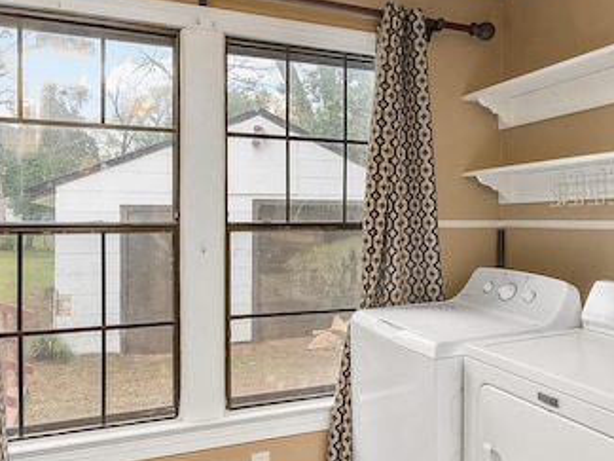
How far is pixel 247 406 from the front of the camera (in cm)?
245

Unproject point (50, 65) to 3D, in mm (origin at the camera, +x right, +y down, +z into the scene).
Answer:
(-963, -625, 2180)

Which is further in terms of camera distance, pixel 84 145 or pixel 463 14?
pixel 463 14

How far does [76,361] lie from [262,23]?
1564 millimetres

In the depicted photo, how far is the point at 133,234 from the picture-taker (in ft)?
7.50

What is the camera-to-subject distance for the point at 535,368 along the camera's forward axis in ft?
4.95

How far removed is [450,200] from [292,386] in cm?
118

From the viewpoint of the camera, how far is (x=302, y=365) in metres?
2.56

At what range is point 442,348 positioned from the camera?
5.80 feet

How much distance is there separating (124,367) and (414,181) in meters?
1.46

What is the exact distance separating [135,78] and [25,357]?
1.15 m

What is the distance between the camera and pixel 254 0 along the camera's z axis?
7.78 ft

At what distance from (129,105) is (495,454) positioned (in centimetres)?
185

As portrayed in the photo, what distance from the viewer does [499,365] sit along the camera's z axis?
1.64 m

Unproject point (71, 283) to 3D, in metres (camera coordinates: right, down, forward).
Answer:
(-0.90, 0.20, 2.21)

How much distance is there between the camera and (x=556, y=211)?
248 centimetres

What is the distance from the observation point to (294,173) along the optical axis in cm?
252

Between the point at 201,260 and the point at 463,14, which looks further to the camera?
the point at 463,14

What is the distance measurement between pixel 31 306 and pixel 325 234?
48.1 inches

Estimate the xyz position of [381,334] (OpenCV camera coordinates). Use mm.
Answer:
(289, 394, 2078)

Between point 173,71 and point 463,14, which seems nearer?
point 173,71
